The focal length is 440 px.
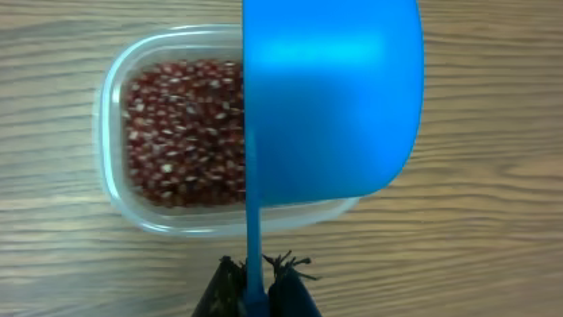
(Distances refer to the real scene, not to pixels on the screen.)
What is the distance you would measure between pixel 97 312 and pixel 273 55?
0.884 feet

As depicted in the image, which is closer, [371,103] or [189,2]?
[371,103]

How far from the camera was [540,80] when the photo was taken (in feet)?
1.309

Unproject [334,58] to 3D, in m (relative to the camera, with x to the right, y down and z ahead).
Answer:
(0.011, -0.022, 0.095)

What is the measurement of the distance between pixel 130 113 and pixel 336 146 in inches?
6.99

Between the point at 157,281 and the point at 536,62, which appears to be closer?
the point at 157,281

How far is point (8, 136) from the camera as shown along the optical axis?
11.00 inches

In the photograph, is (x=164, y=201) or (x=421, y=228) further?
(x=421, y=228)

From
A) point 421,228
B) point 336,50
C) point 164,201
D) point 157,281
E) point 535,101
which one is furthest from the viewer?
point 535,101

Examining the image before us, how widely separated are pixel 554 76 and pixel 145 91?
36.6cm

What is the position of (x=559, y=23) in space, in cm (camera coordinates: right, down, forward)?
(26.0, -12.7, 40.6)

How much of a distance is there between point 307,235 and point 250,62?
0.260m

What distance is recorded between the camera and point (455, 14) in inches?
14.73

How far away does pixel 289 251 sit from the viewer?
13.10 inches

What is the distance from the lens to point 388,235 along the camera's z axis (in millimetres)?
357

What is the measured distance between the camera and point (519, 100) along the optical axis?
0.392 meters

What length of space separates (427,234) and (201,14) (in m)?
0.250

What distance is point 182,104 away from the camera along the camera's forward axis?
258 mm

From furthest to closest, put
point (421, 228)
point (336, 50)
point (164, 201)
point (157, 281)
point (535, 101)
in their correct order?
point (535, 101) → point (421, 228) → point (157, 281) → point (164, 201) → point (336, 50)

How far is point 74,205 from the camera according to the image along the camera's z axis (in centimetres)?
29.2

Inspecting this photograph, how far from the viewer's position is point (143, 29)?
0.302 m

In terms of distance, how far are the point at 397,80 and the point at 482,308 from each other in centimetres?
34.8

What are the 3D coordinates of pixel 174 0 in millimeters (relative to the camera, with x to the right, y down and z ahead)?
(-78, -115, 308)
